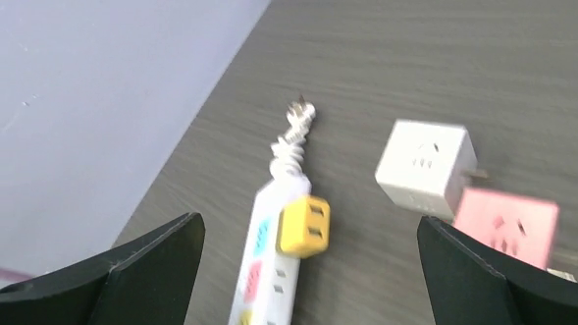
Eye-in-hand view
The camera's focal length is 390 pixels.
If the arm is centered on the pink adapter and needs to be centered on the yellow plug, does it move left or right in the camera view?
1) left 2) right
1
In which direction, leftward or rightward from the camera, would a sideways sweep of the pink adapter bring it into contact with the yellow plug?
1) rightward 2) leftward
2
